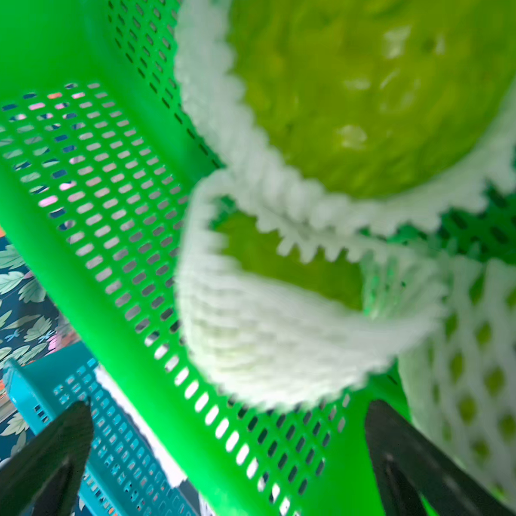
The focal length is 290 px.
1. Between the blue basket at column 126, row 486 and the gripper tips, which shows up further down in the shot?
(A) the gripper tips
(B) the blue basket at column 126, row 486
(B)
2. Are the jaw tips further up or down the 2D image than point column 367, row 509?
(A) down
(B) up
(B)
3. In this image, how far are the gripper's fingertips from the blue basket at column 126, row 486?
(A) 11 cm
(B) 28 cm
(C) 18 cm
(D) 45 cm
(B)
